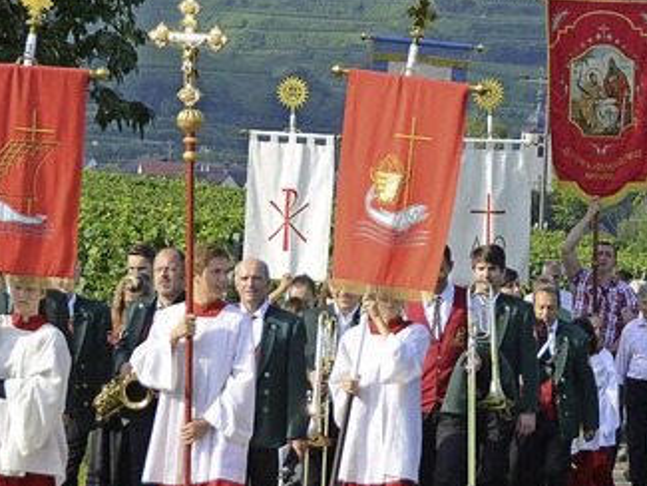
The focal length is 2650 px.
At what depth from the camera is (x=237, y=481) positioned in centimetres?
1317

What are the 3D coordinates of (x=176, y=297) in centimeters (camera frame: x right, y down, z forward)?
(-78, 29, 1400)

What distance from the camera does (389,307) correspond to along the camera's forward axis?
1383 cm

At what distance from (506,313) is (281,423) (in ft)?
8.15

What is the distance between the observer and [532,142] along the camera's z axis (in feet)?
59.6

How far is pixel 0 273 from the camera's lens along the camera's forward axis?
1261 centimetres

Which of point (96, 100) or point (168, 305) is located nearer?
point (168, 305)

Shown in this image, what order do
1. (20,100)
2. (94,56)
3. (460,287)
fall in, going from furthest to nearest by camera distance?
(94,56), (460,287), (20,100)

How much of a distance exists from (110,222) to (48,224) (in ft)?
44.8

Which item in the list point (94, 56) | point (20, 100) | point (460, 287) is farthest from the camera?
point (94, 56)

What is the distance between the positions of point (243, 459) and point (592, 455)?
5793 mm

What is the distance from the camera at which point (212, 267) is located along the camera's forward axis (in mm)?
13155

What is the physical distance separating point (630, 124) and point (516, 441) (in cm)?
621

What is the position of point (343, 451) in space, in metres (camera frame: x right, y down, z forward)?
(0.10, 1.10, 13.96)

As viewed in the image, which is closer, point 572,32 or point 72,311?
point 72,311

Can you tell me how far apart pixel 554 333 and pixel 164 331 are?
4.62m

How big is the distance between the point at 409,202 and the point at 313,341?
2074 mm

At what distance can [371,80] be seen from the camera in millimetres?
13713

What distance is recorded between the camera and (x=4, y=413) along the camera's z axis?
41.3ft

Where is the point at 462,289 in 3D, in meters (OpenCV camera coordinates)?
(0.82, 0.28, 15.55)

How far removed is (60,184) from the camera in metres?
12.7

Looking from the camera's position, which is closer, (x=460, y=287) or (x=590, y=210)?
(x=460, y=287)

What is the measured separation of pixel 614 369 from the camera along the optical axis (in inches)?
763
